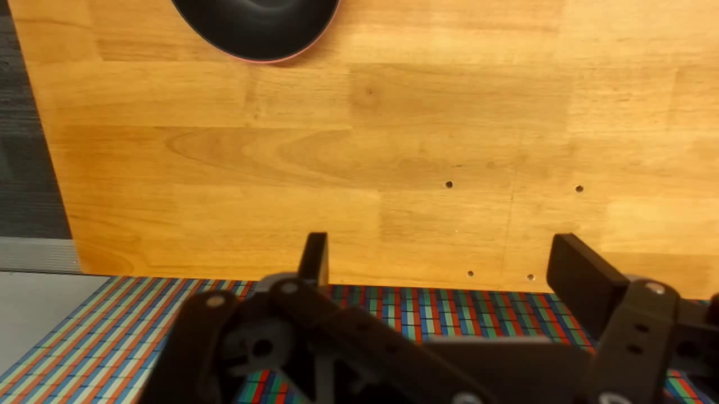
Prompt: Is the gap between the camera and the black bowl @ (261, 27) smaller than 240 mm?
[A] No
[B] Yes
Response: A

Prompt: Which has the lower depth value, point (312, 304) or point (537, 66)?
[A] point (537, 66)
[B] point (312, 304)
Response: B

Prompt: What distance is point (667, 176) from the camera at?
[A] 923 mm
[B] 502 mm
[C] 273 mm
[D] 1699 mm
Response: B

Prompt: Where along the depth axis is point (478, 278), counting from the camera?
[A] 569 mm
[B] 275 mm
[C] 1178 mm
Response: A

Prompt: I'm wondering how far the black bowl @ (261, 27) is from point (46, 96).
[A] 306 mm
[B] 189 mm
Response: A

